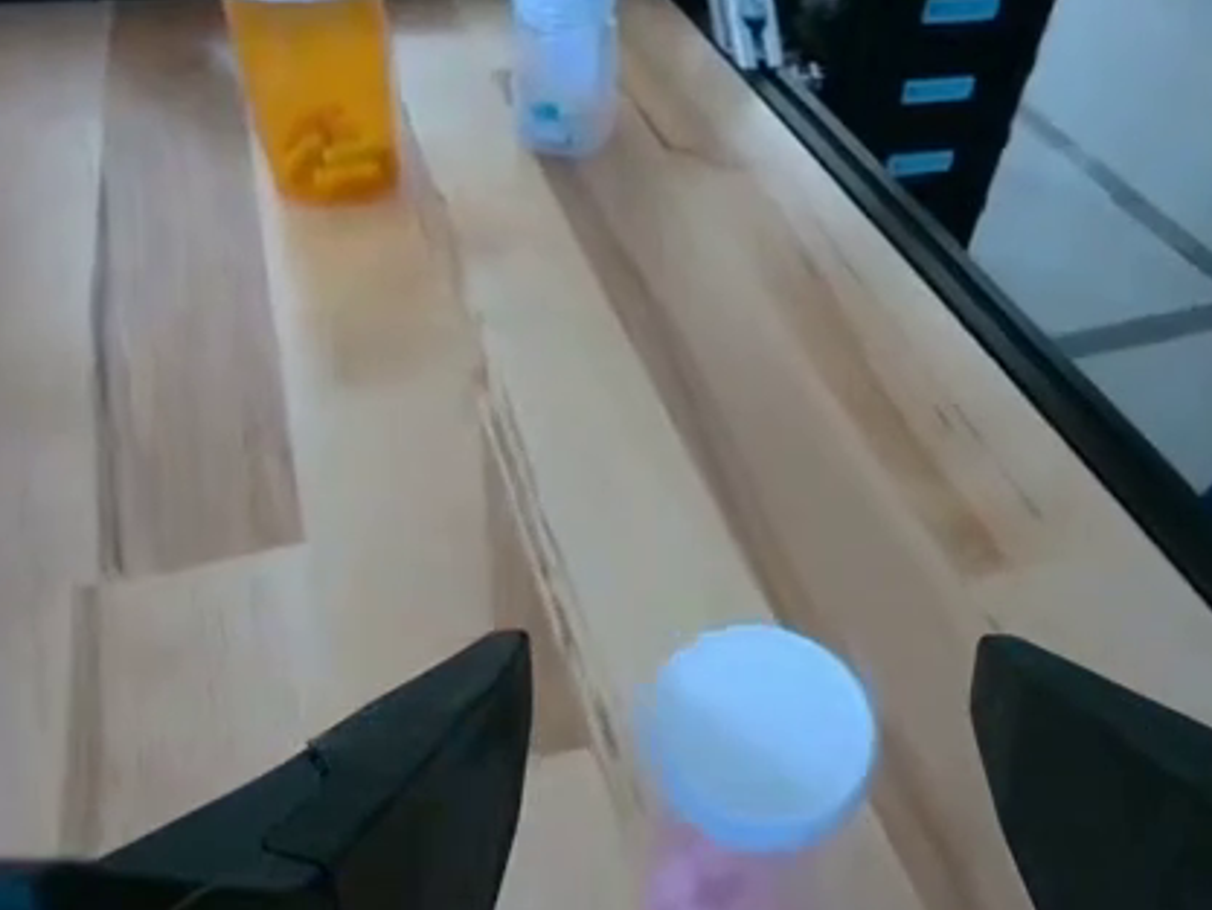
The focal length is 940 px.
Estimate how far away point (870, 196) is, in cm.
30.9
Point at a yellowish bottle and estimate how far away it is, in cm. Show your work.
Pixel: (326, 143)
Opposite edges: (247, 98), (392, 82)
Apparent span = sqrt((392 - 247)**2 + (98 - 82)**2) = 146 px
Physical span ~ 4.0 cm
Depth = focal length * physical span / apparent span = 940 * 4.0 / 146 = 25.8 cm
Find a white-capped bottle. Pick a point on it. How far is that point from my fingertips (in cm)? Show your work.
Where the fingertips would meet: at (774, 682), depth ~ 11.0 cm
White-capped bottle: at (585, 45), depth ~ 29.0 cm
Ahead = object depth - fingertip depth = 29.0 - 11.0 = 18.0 cm
Right of the fingertips ~ -4.1 cm
Down from the fingertips ~ -16.5 cm
Total distance = sqrt(ahead**2 + right**2 + down**2) = sqrt(18.0**2 + (-4.1)**2 + (-16.5)**2) = 24.8 cm
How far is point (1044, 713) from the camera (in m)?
0.09
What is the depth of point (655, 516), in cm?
20.8
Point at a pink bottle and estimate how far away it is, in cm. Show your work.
Pixel: (754, 713)
Opposite edges: (663, 802), (860, 797)
Apparent span = sqrt((860 - 663)**2 + (802 - 797)**2) = 197 px
Physical span ~ 2.2 cm
Depth = focal length * physical span / apparent span = 940 * 2.2 / 197 = 10.5 cm
